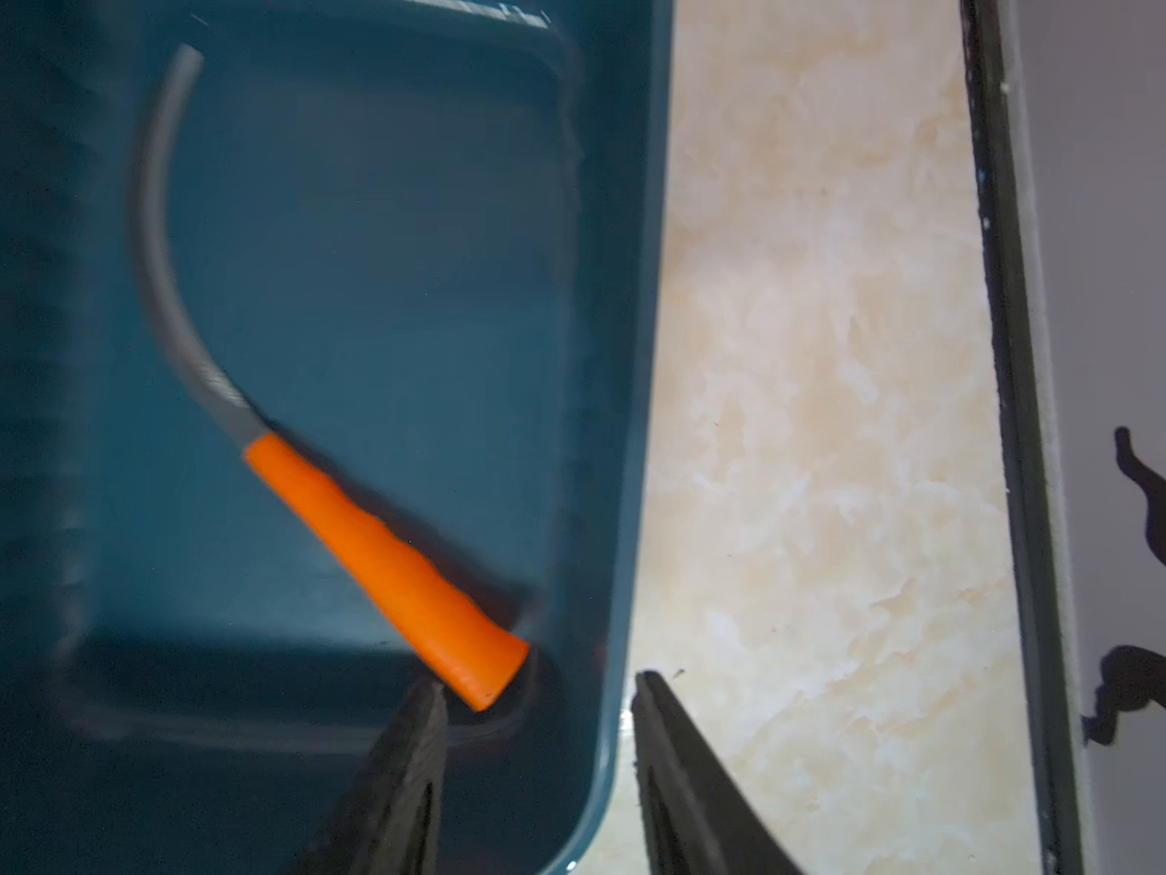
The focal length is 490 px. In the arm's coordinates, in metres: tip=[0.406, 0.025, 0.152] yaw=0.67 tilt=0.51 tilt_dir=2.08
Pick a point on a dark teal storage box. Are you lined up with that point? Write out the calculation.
Dark teal storage box: at (385, 229)
Where the gripper would land: (517, 559)
Offset right in the picture ≈ -0.060 m
Offset up in the picture ≈ 0.137 m
Picture right, in the arm's axes = (cos(yaw), sin(yaw)) = (cos(0.67), sin(0.67)) = (0.784, 0.621)
Picture up, in the arm's axes = (-sin(yaw), cos(yaw)) = (-0.621, 0.784)
Move = offset right × picture right + offset up × picture up = -0.060 × (0.784, 0.621) + 0.137 × (-0.621, 0.784) = (-0.132, 0.070) m
New position = tip + move = (0.406, 0.025) + (-0.132, 0.070) = (0.274, 0.095) m
Length of the move = √((-0.132)² + 0.070²) = 0.149 m
Lined up (within 0.02 m)? 0.149 ≥ 0.02, so no
